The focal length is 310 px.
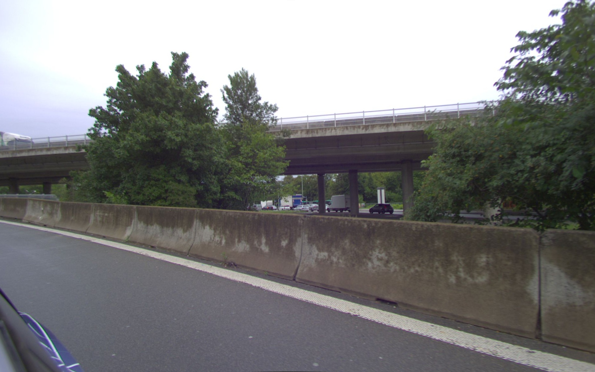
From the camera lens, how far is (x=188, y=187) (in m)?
12.2

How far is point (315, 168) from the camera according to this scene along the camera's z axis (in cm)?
4447

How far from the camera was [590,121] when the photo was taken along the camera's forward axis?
3631 millimetres

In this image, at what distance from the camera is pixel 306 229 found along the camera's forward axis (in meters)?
29.7

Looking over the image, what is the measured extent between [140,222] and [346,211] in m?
47.2

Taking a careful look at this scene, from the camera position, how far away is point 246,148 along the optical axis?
17007mm

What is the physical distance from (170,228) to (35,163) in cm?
4020

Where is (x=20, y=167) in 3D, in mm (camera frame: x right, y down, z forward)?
(-32772, -2060, 37192)

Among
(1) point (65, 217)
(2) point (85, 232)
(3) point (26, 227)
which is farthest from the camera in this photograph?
(3) point (26, 227)

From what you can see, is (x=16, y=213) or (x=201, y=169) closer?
(x=201, y=169)

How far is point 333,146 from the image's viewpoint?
28.5 m

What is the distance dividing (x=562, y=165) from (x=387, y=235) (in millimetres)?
15904

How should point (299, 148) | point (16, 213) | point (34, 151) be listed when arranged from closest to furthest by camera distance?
point (16, 213), point (299, 148), point (34, 151)

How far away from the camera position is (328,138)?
2525 centimetres

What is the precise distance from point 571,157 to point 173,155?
41.3 feet

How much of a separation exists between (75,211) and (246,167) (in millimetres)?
7400

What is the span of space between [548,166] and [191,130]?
11457mm

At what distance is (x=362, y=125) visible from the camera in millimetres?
26160

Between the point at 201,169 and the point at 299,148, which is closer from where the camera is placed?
the point at 201,169

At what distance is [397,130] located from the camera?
24.0 m

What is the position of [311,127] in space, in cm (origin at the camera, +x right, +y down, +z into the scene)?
(164, -493, 2729)

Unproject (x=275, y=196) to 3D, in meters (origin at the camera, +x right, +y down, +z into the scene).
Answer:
(-0.90, 0.57, 16.56)

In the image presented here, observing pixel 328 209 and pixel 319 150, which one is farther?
pixel 328 209
